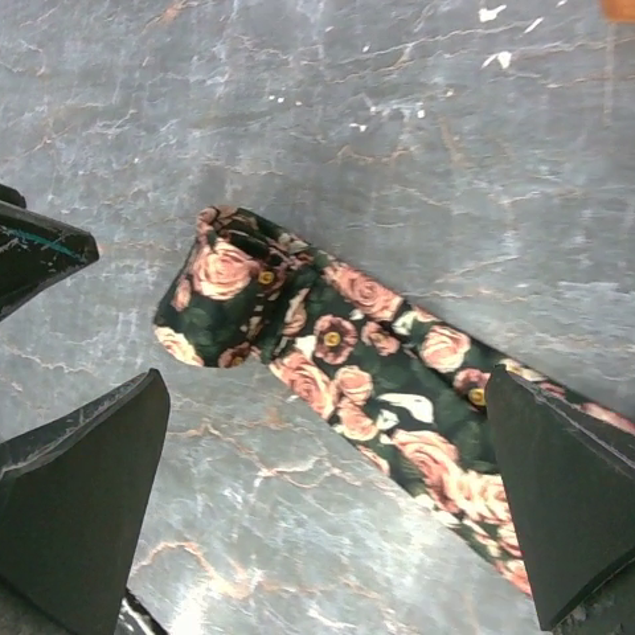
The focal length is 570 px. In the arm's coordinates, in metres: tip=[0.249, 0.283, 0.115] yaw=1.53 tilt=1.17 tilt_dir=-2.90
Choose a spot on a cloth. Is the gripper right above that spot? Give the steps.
Cloth: at (266, 300)
Going straight down, the gripper lands at: (456, 400)
Offset right in the picture: about -0.076 m
Offset up in the picture: about 0.045 m
Picture right, in the arm's axes = (cos(yaw), sin(yaw)) = (cos(1.53), sin(1.53)) = (0.041, 0.999)
Picture up, in the arm's axes = (-sin(yaw), cos(yaw)) = (-0.999, 0.041)
Move = offset right * picture right + offset up * picture up = -0.076 * (0.041, 0.999) + 0.045 * (-0.999, 0.041) = (-0.048, -0.074) m
New position = tip + move = (0.249, 0.283) + (-0.048, -0.074) = (0.201, 0.209) m
Distance to move = sqrt((-0.048)^2 + (-0.074)^2) = 0.088 m
Lined up (within 0.02 m)? 0.088 >= 0.02, so no
